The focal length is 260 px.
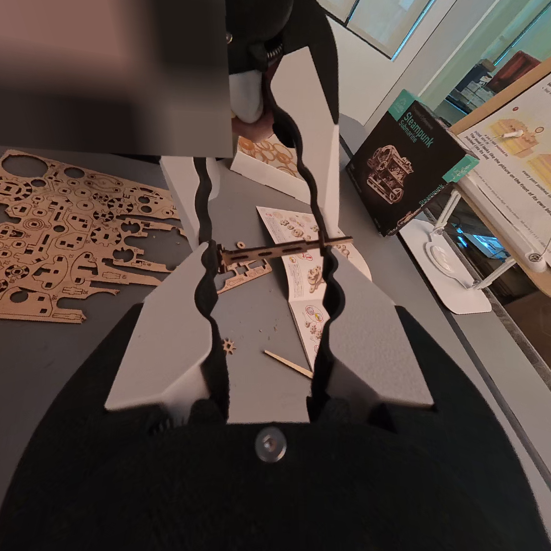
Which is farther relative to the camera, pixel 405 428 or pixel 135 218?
pixel 135 218

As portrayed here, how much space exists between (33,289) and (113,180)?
138 millimetres

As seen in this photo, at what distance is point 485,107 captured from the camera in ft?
1.377

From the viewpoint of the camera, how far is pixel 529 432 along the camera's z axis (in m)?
0.366

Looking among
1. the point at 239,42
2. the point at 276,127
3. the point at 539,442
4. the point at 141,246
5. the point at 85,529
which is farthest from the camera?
the point at 539,442

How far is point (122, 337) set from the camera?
3.07 inches

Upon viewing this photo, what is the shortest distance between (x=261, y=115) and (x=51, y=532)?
203mm

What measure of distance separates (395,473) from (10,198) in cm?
31.1

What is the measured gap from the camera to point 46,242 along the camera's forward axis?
0.687ft

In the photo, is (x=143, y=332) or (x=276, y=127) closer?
(x=143, y=332)

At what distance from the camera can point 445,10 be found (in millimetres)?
2441

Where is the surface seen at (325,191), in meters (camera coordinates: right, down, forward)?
(0.026, -0.045, 0.136)

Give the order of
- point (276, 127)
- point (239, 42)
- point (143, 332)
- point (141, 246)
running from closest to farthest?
point (143, 332), point (239, 42), point (276, 127), point (141, 246)

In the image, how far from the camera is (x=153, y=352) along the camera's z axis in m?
0.074

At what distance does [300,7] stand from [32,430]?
0.274 metres

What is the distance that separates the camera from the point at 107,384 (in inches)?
2.60

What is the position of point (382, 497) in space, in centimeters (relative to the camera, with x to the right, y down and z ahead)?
(1.8, 3.7, 4.6)

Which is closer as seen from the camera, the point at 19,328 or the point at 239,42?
the point at 239,42

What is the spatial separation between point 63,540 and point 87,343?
0.596ft

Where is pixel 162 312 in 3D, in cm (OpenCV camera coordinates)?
(-3.8, 1.2, 8.7)

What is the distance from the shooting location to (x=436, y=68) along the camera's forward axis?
254.4cm

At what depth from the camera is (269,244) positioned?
13.02 inches

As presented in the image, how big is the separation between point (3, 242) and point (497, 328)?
2.275 ft
